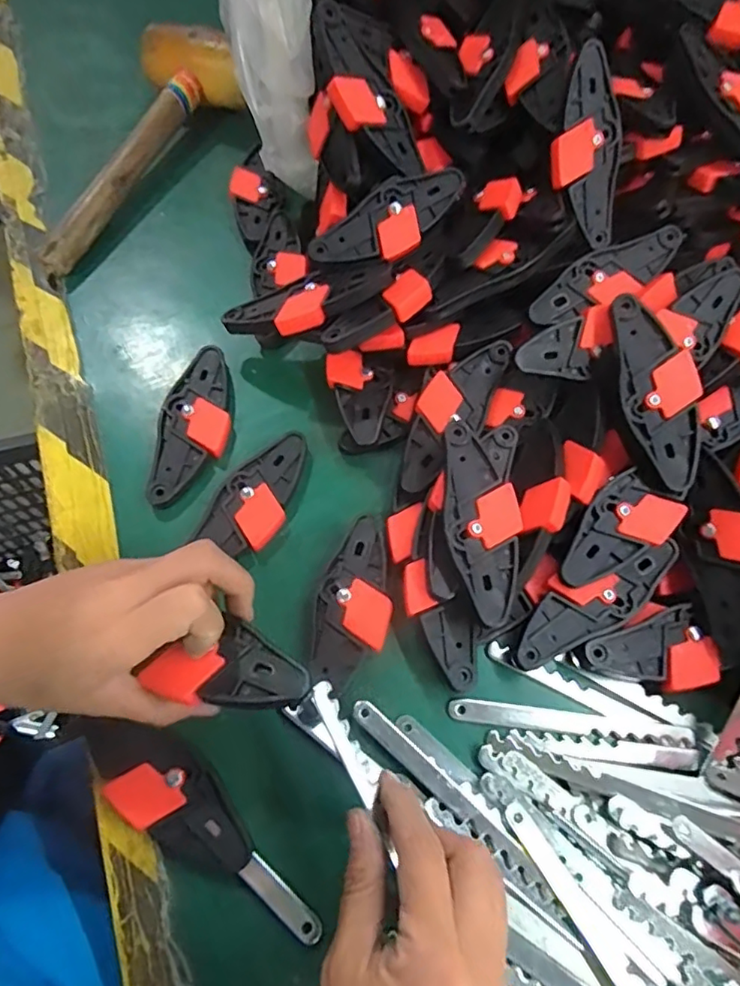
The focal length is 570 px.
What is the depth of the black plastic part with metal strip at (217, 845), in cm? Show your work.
Edges: (92, 718), (316, 943)
True size: about 17.2 cm
Size in the image = sqrt((316 - 92)^2 + (943 - 718)^2) = 317 px
Depth = focal length * true size / size in the image = 570 * 17.2 / 317 = 30.9 cm
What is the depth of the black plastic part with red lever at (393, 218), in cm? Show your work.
Edges: (336, 265), (453, 168)
True size: about 11.0 cm
Size in the image = sqrt((453 - 336)^2 + (265 - 168)^2) = 152 px
Depth = focal length * true size / size in the image = 570 * 11.0 / 152 = 41.2 cm
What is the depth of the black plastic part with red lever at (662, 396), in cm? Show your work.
Edges: (653, 314), (670, 496)
True size: about 11.5 cm
Size in the image = sqrt((670 - 653)^2 + (496 - 314)^2) = 183 px
Depth = focal length * true size / size in the image = 570 * 11.5 / 183 = 35.8 cm
